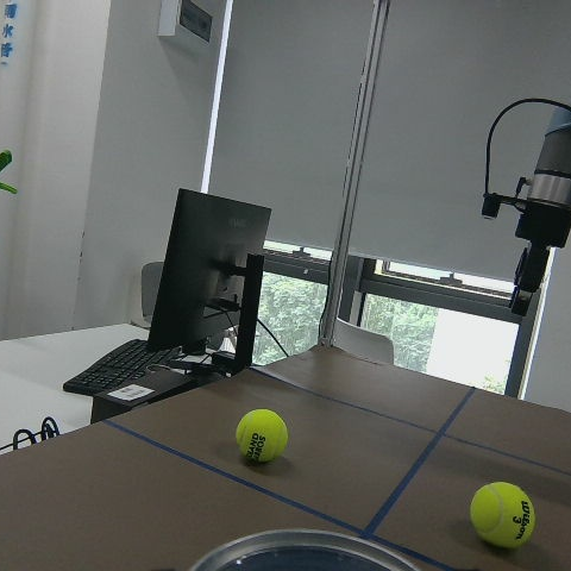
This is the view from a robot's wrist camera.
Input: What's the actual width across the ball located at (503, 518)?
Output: 0.067 m
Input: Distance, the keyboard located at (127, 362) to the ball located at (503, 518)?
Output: 0.965 m
